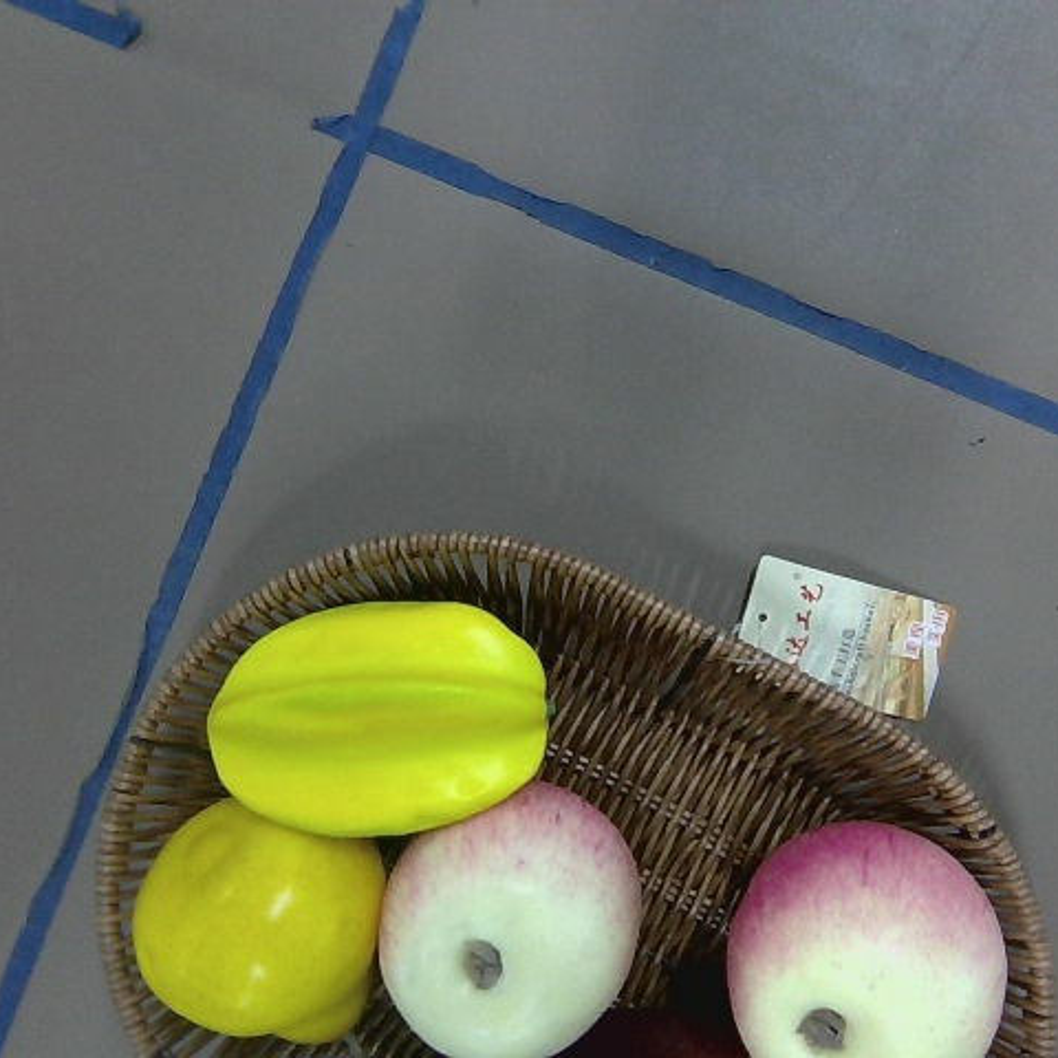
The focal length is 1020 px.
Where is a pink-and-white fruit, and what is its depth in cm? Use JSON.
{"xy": [867, 948], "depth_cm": 27.8}
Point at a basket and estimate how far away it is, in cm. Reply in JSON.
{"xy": [710, 748], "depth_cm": 35.4}
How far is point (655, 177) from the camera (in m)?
0.356
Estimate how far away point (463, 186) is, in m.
0.358
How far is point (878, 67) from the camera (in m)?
0.352
